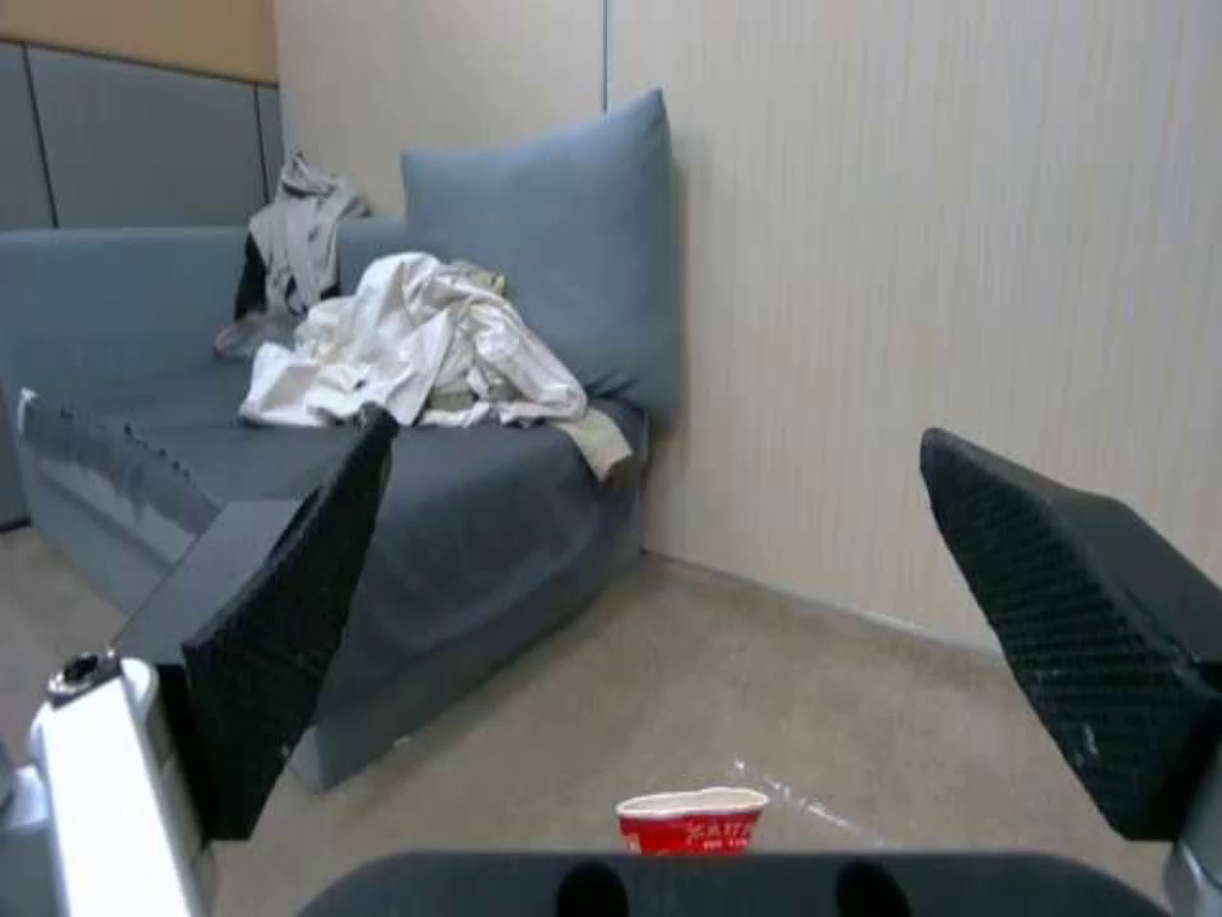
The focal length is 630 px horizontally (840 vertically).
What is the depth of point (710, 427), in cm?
120.4
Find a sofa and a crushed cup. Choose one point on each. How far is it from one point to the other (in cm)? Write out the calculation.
Sofa: pixel (484, 511), depth ≈ 87.6 cm
Crushed cup: pixel (691, 819), depth ≈ 62.6 cm
Gap across the image ≈ 33.8 cm
Depth gap = 87.6 - 62.6 = 25.0 cm
Total distance = sqrt(gap across the image^2 + depth gap^2) = sqrt(33.8^2 + 25.0^2) = 42.0 cm
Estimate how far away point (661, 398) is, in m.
1.164
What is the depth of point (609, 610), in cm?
114.5
